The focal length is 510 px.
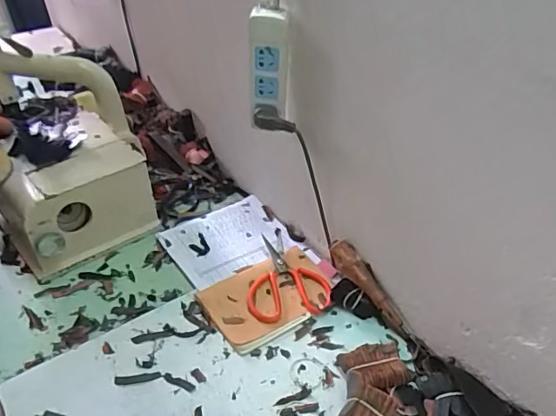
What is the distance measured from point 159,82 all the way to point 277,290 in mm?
664

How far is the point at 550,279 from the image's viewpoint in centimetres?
51.5

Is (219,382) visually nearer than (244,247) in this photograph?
Yes

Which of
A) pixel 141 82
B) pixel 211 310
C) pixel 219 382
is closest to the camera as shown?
pixel 219 382

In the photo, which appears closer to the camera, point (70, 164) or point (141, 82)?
point (70, 164)

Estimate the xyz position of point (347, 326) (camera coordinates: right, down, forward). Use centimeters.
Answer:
(10.8, 18.5, 76.9)

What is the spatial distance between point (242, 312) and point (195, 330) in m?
0.077

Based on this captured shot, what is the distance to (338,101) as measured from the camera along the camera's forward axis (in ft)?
2.457

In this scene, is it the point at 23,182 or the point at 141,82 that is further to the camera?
the point at 141,82

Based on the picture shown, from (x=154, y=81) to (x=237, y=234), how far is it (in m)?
0.512

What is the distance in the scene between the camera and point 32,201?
81.6cm

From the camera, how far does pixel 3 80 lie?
2.976 feet

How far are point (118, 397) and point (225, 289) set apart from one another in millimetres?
231

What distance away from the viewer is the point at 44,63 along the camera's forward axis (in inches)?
35.31

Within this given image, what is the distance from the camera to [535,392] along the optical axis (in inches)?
22.92

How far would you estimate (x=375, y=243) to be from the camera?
2.517ft

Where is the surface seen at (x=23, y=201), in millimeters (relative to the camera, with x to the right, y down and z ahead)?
(-406, -5, 825)

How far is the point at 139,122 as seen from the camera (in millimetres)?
1170

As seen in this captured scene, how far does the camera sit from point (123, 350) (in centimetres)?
73.1

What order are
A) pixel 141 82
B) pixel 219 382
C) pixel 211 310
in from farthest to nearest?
pixel 141 82
pixel 211 310
pixel 219 382

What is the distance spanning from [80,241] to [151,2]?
0.485m

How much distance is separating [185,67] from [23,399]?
2.614 feet

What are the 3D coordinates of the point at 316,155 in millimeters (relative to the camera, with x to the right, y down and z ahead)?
(58, -75, 796)
